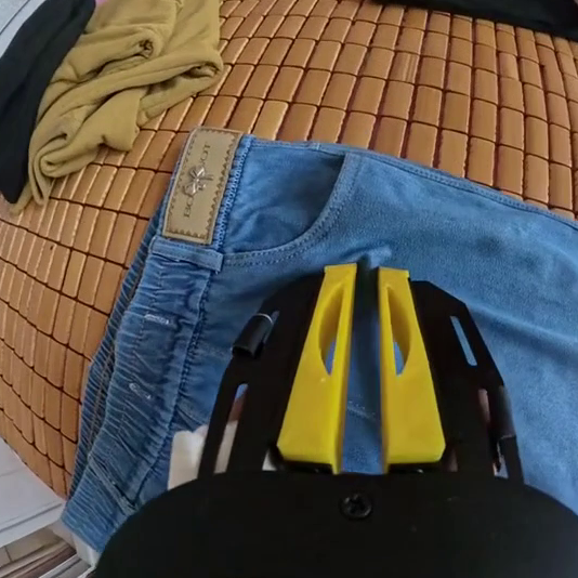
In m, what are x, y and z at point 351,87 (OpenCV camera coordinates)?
(0.044, -0.168, 0.217)

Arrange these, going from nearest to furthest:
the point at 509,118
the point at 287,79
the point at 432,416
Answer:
the point at 432,416
the point at 509,118
the point at 287,79

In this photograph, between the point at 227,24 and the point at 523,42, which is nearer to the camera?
the point at 523,42

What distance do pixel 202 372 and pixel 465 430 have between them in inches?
6.23

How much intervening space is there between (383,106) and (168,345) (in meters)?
0.23

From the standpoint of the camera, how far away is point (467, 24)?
20.2cm

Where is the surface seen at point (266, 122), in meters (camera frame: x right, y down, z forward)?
(-0.024, -0.132, 0.228)

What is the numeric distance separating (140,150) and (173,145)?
3.8 cm

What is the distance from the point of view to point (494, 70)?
190 millimetres

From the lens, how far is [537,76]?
180 mm

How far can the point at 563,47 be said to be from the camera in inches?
6.89

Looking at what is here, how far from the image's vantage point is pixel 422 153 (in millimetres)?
196

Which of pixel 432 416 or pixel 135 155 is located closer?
pixel 432 416

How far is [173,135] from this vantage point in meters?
0.25

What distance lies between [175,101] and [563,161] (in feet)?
1.16

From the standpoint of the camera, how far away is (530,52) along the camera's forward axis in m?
0.18

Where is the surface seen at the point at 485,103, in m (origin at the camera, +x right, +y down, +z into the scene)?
(0.157, -0.158, 0.189)

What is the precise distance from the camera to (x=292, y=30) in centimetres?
24.2

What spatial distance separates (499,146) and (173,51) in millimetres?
300

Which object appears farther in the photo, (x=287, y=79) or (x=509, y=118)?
(x=287, y=79)

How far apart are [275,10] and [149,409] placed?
0.39m

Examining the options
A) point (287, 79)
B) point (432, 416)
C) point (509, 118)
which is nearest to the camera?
point (432, 416)

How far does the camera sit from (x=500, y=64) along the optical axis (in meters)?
0.19
